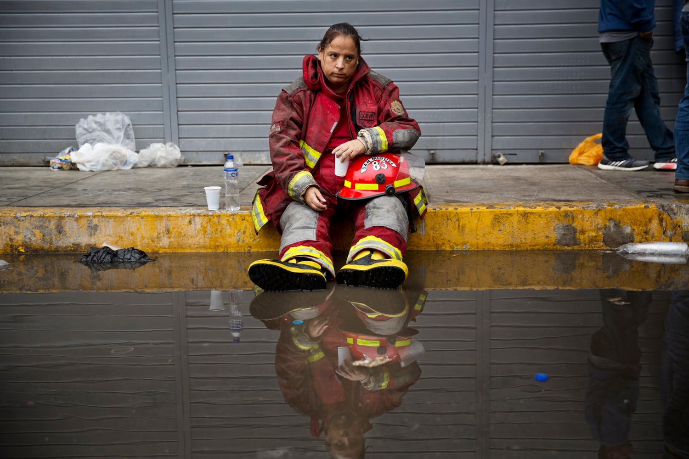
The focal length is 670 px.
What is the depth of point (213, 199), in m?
4.590
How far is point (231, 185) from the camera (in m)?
4.617
